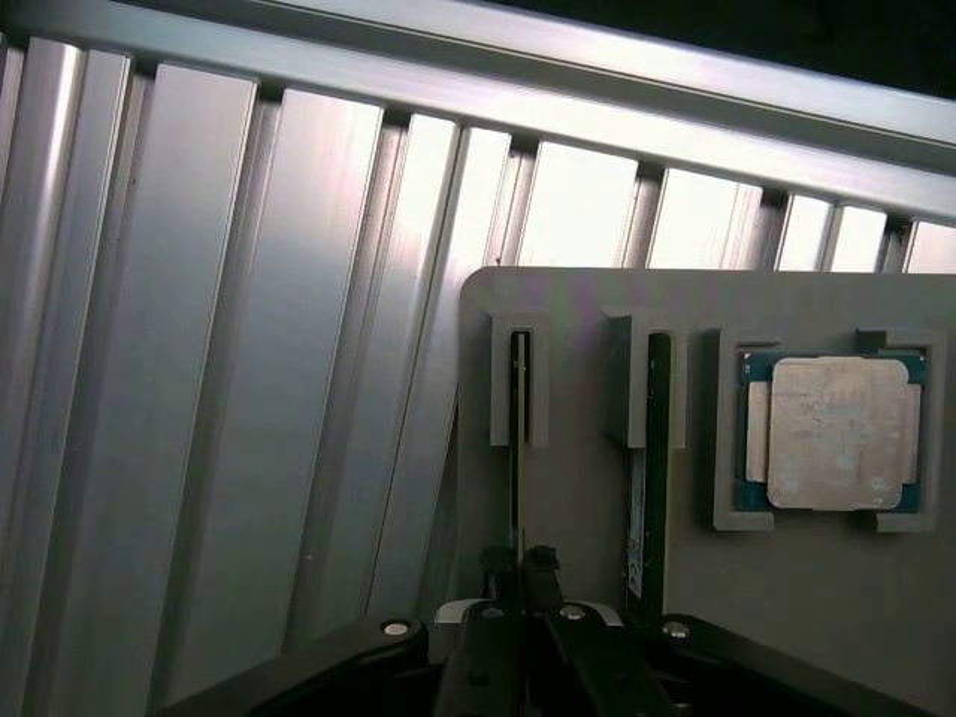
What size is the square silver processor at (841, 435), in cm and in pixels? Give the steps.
Real size ≈ 4.3 cm
Opposite edges: (838, 509), (846, 357)
Size in the image = √((846 - 838)² + (509 - 357)²) = 152 px
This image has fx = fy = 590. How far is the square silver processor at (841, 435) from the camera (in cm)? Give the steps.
Distance from the camera = focal length · real size / size in the image = 590 · 4.3 / 152 = 16.7 cm
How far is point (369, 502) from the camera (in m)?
0.18
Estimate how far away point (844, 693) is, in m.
0.08
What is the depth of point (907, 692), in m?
0.18
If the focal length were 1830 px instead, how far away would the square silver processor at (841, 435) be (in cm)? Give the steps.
Distance from the camera = focal length · real size / size in the image = 1830 · 4.3 / 152 = 51.8 cm
